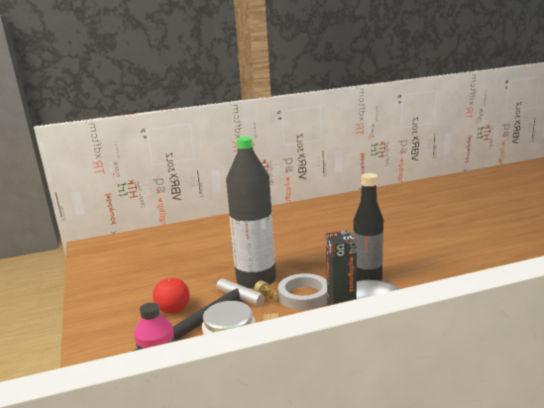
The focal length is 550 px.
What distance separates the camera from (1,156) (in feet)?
8.665

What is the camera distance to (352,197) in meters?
1.603

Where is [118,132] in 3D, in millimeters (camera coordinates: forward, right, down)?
(1383, -386, -179)

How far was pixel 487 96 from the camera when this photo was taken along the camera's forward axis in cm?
169.0

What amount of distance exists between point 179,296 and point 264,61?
5.375 ft

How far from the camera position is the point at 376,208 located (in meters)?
1.076

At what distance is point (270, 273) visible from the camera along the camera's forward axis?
1.147 metres

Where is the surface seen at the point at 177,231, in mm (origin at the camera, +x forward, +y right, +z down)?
(1452, -251, 74)

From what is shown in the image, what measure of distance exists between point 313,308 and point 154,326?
0.345m

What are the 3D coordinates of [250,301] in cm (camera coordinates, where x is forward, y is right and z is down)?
(107.3, -4.3, 19.4)

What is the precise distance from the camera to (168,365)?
27.5 cm

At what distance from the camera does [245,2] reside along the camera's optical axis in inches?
94.46

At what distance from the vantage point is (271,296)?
1.080 m

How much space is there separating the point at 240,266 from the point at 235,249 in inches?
1.56

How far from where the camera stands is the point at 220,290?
1.128m
